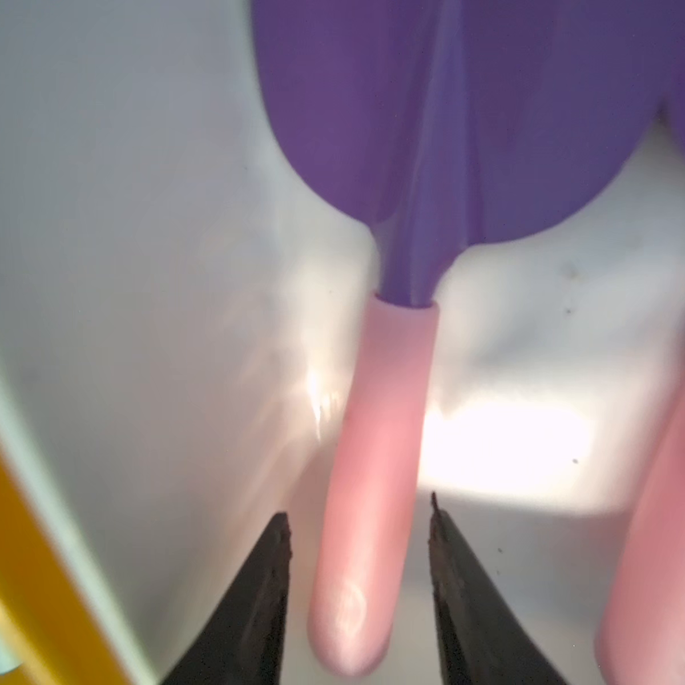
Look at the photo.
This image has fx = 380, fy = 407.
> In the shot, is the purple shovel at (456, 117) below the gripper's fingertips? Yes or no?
No
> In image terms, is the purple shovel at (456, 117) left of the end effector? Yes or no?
No
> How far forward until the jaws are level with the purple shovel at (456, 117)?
0.017 meters
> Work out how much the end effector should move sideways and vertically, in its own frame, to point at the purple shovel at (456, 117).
Right by 0.019 meters; up by 0.088 meters
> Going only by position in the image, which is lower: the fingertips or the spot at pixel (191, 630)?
The spot at pixel (191, 630)
